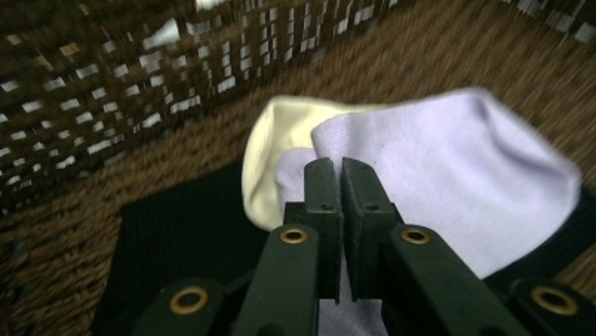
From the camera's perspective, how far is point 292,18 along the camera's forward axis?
199mm

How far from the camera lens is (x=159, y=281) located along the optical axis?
0.488ft

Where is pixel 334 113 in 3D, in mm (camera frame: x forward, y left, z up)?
(181, -20, 31)

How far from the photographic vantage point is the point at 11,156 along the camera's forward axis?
0.525ft

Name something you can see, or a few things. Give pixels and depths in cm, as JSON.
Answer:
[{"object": "brown wicker basket", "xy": [77, 101], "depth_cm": 15.9}, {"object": "black cloth", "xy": [181, 240], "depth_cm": 15.6}, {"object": "lilac sock", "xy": [447, 182], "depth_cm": 14.2}, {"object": "cream sock", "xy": [275, 145], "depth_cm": 16.1}]

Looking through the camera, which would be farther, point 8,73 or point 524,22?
point 524,22

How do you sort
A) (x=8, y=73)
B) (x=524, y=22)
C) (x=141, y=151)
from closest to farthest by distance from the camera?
(x=8, y=73), (x=141, y=151), (x=524, y=22)

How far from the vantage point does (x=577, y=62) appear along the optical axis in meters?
0.215

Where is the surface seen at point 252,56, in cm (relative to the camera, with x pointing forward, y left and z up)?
(20.2, 2.8, 7.0)

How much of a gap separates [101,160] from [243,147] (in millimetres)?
84

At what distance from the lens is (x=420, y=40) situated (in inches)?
9.18

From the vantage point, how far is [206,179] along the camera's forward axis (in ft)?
0.557

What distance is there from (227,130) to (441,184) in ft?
0.408

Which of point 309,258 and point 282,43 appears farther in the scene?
point 282,43

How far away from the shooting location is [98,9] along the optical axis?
13.9 centimetres

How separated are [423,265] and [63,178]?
200 millimetres

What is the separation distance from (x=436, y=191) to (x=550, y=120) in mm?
116

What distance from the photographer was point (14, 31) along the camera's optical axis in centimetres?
12.7
